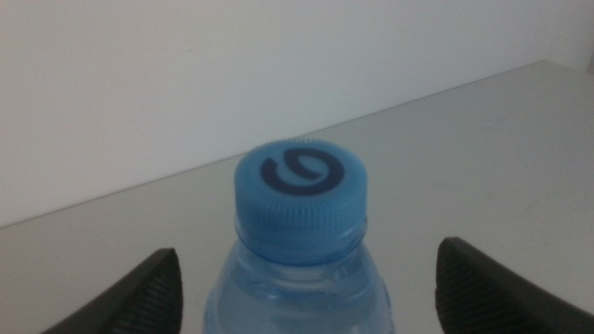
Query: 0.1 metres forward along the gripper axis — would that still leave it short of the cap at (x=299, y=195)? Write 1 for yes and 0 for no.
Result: 1
